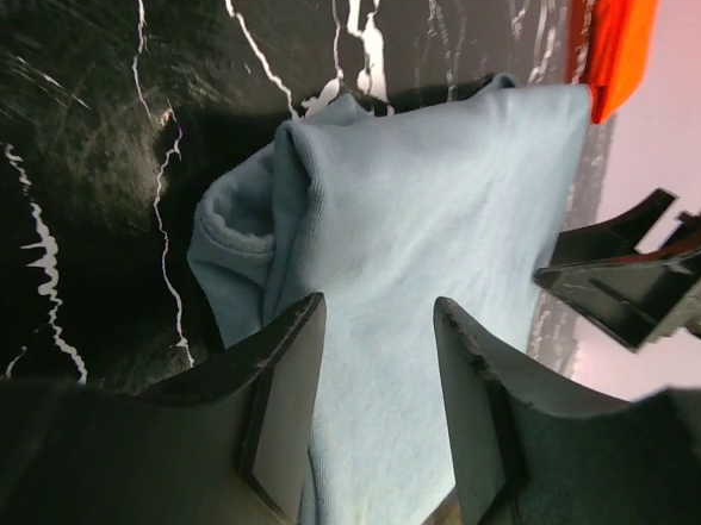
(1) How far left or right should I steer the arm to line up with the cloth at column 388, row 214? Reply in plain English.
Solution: Maybe 0.3 centimeters right.
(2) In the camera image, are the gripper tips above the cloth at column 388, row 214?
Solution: No.
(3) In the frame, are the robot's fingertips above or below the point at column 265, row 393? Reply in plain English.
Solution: In the frame, the robot's fingertips are above the point at column 265, row 393.
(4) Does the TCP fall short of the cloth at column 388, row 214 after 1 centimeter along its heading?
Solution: Yes.
